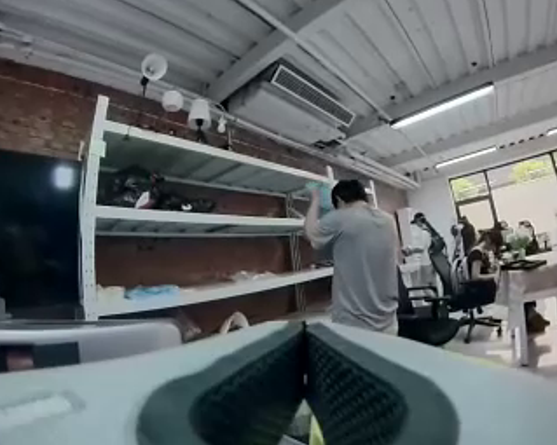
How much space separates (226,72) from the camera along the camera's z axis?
2.285 m

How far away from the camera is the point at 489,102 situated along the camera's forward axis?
10.066 ft

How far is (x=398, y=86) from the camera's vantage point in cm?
275.0

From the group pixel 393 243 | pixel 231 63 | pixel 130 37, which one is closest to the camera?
pixel 393 243

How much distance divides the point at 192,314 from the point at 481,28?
372.1 centimetres

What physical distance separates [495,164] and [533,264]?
444.8cm

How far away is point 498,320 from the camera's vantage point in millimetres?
2497

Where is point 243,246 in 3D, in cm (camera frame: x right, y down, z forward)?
(-33.5, 23.6, 254.0)

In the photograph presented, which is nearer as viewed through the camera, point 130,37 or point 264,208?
point 130,37

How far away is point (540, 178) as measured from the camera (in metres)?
4.069

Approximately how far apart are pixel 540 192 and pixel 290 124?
219.93 inches

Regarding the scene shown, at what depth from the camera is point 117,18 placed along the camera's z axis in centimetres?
150.9

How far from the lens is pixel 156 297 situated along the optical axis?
126.1 cm

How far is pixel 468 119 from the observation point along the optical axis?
3.623 meters

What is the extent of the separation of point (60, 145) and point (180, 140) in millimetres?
935

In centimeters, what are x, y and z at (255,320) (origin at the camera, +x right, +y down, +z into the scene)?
(-22.4, 94.5, 251.0)

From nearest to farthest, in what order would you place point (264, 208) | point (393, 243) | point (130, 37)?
point (393, 243)
point (130, 37)
point (264, 208)

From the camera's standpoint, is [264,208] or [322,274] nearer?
[322,274]

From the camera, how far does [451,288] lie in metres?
2.669

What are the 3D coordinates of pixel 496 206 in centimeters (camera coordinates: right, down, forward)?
(479.1, -24.6, 475.3)

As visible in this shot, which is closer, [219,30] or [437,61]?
[219,30]

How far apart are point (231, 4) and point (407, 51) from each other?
1.777 m

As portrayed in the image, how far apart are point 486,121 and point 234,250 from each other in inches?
184.99
